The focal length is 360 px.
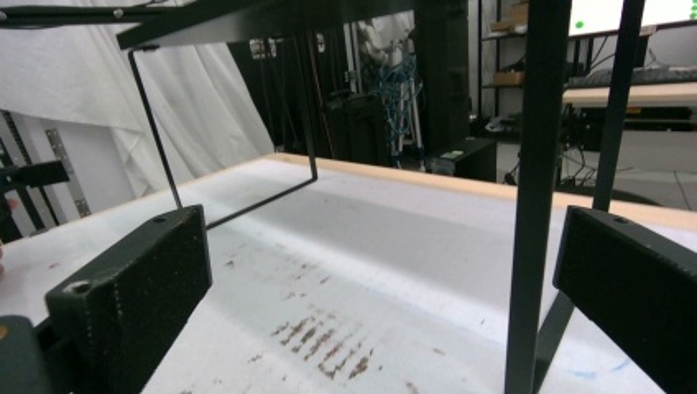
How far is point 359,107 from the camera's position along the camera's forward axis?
2.078 meters

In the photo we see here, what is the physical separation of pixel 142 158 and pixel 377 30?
1.864 m

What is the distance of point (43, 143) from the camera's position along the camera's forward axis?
1.489 meters

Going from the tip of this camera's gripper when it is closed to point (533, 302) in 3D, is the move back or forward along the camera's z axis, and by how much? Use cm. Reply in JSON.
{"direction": "forward", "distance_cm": 3.1}

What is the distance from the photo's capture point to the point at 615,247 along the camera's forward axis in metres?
0.074

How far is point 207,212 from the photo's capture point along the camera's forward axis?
473mm

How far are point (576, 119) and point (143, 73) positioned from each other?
201.5 centimetres

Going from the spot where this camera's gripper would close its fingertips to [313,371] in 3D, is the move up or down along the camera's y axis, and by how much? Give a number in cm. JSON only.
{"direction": "down", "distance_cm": 9.8}

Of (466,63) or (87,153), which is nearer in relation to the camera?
(87,153)

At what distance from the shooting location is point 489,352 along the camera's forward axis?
208 millimetres

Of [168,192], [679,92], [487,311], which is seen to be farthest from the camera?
[679,92]

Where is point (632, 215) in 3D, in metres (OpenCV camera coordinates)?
(0.264, 0.018, 0.329)

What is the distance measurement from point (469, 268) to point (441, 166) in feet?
4.590

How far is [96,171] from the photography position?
5.349 ft

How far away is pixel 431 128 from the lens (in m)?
2.514

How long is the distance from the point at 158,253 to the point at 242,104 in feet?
6.603

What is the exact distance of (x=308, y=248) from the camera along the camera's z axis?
348mm

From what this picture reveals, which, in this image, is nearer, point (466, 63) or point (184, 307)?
point (184, 307)

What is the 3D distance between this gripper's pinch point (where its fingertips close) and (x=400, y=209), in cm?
29.9

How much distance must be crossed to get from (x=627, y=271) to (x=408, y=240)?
0.883 feet

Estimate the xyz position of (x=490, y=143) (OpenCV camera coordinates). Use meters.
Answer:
(0.710, -0.262, 1.778)

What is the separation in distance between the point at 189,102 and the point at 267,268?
5.707ft

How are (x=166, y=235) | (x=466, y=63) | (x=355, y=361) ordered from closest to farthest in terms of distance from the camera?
1. (x=166, y=235)
2. (x=355, y=361)
3. (x=466, y=63)

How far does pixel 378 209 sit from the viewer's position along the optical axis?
0.414 metres

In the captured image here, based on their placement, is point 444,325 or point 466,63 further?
point 466,63

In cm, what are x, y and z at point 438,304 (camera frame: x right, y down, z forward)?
(6.3, 7.6, 25.1)

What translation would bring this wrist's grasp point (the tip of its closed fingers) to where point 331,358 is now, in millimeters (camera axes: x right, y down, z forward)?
(-19, 93, 106)
